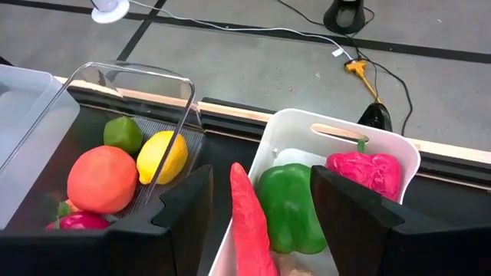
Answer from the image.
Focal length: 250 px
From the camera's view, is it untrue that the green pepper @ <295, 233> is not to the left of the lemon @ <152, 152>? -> no
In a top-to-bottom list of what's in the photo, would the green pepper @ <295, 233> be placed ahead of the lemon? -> no
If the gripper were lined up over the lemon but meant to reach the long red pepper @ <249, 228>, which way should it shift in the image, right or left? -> right
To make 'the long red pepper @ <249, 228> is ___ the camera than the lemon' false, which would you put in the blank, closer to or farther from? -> farther from
